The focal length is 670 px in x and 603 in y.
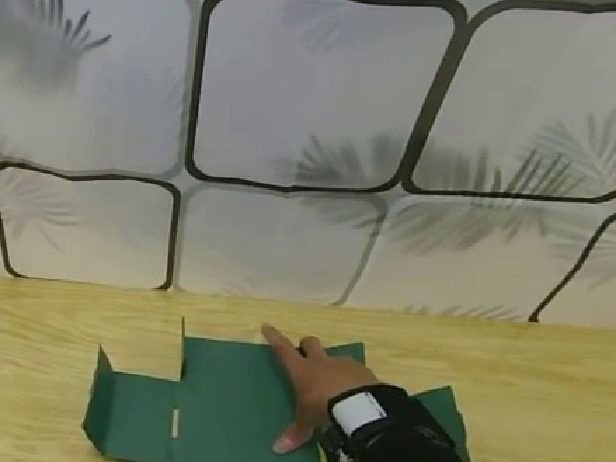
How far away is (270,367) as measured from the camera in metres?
0.71

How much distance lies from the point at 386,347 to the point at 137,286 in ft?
0.92

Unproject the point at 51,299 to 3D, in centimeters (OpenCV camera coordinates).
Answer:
(-28.3, 8.5, 71.5)

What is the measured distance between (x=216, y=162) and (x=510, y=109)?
24.2 centimetres

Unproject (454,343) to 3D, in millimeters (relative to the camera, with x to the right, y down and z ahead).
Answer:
(152, 136, 797)

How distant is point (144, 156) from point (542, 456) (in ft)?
1.59

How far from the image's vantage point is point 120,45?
0.53 m

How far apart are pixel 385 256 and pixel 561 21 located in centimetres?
27.2

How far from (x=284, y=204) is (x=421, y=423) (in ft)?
0.82

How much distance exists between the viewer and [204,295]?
2.533 ft

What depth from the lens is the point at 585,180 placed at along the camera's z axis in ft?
2.24

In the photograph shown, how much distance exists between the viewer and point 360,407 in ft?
1.74

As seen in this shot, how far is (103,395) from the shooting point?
24.40 inches

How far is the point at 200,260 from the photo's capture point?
71.3 cm

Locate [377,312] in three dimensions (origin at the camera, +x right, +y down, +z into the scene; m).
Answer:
(0.073, 0.102, 0.802)

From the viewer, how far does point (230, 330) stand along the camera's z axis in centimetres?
73.5

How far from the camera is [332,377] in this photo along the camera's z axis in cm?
58.5
